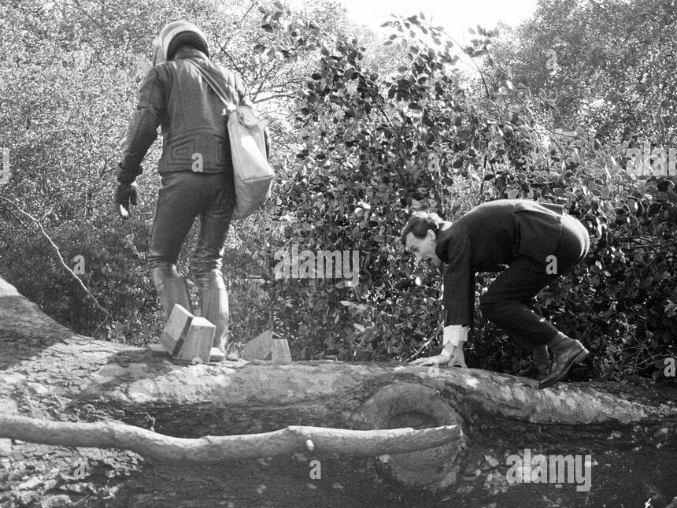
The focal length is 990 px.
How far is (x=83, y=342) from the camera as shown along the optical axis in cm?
477

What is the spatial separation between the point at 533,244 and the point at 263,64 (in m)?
16.4

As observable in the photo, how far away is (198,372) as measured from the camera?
4.60 meters

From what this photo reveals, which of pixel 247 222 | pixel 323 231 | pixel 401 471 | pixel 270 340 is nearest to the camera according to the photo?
pixel 401 471

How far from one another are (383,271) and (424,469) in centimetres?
261

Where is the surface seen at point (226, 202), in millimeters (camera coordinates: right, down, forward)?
(-628, -290, 5539)

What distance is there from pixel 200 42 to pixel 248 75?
15.2 m

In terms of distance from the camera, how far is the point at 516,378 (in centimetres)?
497

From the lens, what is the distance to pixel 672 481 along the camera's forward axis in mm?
4942

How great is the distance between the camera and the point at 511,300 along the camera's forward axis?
513 cm

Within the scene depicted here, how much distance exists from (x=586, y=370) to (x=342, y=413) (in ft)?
7.31

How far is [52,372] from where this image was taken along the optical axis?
14.5 ft

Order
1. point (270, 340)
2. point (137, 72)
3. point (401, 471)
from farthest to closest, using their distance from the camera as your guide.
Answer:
1. point (137, 72)
2. point (270, 340)
3. point (401, 471)

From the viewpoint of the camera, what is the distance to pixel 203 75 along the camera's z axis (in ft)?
18.3

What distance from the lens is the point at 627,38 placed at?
878 inches

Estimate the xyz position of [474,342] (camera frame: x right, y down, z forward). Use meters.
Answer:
(0.86, 0.56, 6.27)

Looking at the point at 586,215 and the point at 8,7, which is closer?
the point at 586,215

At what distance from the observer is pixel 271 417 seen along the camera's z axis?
447cm

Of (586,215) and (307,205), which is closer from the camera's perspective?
(586,215)

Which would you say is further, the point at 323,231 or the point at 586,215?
the point at 323,231

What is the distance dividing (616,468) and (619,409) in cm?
30

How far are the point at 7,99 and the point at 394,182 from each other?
1084 centimetres

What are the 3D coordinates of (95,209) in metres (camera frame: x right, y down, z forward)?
(-3.77, -0.68, 15.32)
